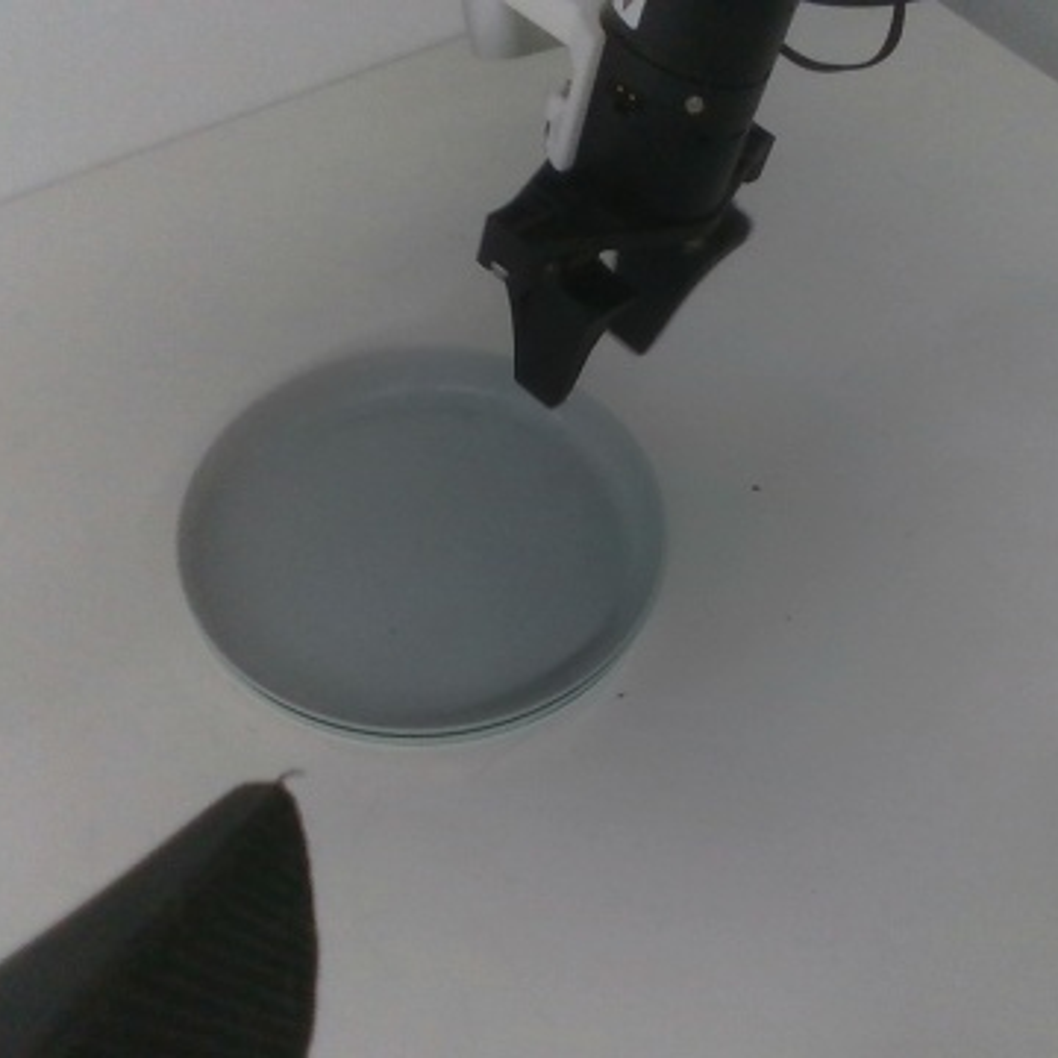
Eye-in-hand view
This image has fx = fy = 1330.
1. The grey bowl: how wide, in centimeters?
18.9
